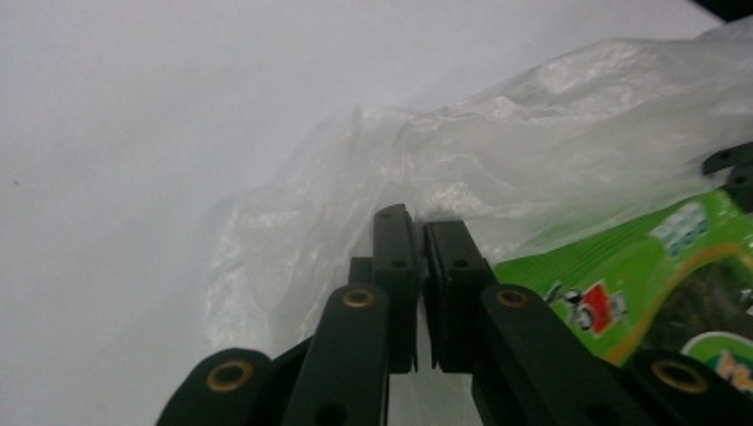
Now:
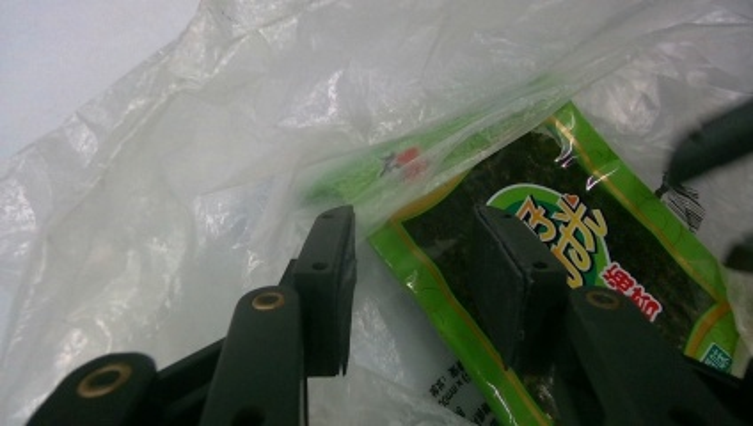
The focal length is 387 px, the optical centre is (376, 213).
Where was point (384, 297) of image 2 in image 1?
out of view
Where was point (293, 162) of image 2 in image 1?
hidden
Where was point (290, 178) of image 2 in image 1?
hidden
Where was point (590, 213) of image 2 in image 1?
out of view
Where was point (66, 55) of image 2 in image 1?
[223, 107]
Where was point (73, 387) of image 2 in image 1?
on the gripper
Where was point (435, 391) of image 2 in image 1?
out of view
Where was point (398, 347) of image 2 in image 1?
out of view
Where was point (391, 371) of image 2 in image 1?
out of view
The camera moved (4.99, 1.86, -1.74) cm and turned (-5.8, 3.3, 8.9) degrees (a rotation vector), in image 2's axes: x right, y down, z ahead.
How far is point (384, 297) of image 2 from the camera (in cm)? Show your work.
Match in image 1: out of view, so can't triangulate
Estimated depth ≈ 10.7 cm
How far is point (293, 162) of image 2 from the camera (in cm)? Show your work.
Match in image 1: hidden, so can't triangulate
Estimated depth ≈ 12.1 cm
